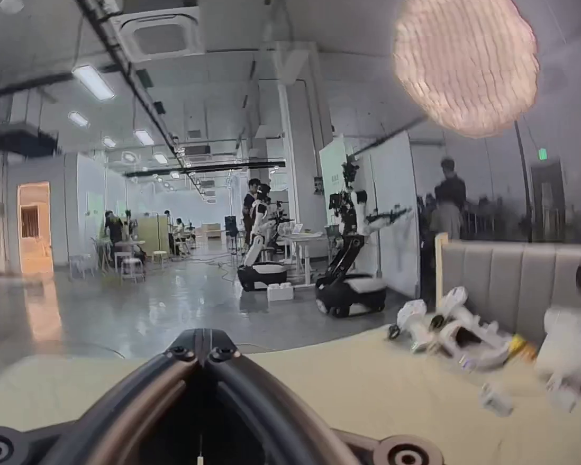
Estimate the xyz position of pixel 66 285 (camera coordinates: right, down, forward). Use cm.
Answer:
(-408.3, 111.8, 445.0)

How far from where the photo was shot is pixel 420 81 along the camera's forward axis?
1447 millimetres

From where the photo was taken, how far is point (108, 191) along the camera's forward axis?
6.713 meters

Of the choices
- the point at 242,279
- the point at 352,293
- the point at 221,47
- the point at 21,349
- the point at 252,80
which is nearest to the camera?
the point at 21,349

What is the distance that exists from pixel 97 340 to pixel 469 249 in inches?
114.53

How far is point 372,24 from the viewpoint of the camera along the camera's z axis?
18.606ft

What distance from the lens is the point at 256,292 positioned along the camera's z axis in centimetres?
427.9

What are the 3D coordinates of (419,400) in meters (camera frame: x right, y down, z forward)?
(0.399, 0.478, 0.754)

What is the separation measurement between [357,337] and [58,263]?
23.140 ft

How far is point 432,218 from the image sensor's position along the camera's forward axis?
3621 millimetres

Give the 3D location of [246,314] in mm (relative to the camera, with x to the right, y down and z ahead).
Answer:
(-466, 927, 3287)

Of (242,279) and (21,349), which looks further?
(242,279)

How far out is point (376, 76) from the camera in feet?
24.706

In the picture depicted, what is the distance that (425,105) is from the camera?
4.986 feet

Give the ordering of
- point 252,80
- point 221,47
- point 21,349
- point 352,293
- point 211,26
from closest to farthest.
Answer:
point 21,349
point 352,293
point 211,26
point 221,47
point 252,80

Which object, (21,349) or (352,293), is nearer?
(21,349)

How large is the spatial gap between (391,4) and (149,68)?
592.5cm

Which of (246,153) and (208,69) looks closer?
(208,69)

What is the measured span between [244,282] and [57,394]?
11.728ft

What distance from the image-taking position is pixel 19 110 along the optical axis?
458.7cm

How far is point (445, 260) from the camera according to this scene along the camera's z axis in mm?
1381

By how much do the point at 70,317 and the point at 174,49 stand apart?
11.877 feet

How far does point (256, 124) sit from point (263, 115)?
412 millimetres
